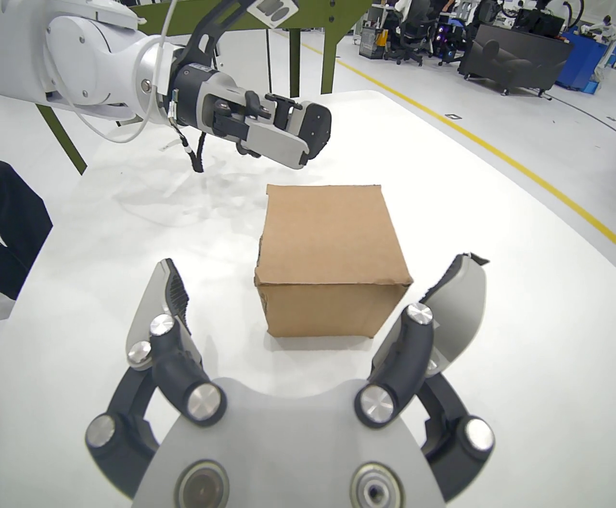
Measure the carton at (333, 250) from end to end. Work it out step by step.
True size ≈ 10.9 cm
Edges: (333, 336), (334, 185)
Apparent size = sqrt((334 - 333)^2 + (336 - 185)^2) = 151 px
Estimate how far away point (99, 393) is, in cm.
15.6
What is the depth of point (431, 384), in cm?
7.4
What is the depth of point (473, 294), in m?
0.07
